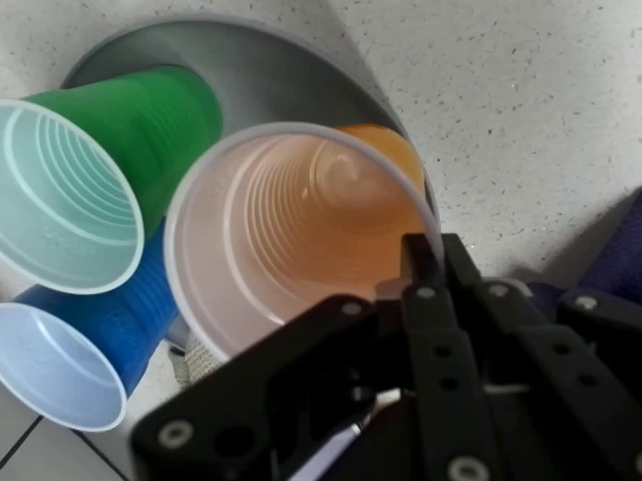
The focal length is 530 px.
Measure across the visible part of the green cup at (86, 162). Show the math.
Actual size ~ 8.8 cm
Opposite edges: (72, 89), (111, 289)
Apparent size = sqrt((111 - 72)**2 + (289 - 89)**2) = 204 px
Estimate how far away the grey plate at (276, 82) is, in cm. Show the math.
Actual size ~ 17.1 cm
Opposite edges: (106, 39), (402, 127)
Apparent size = sqrt((402 - 106)**2 + (127 - 39)**2) = 309 px
Distance = focal length * actual size / apparent size = 530 * 17.1 / 309 = 29.3 cm
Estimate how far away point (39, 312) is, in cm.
26.2
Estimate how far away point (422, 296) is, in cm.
12.3
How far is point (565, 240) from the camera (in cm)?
30.7
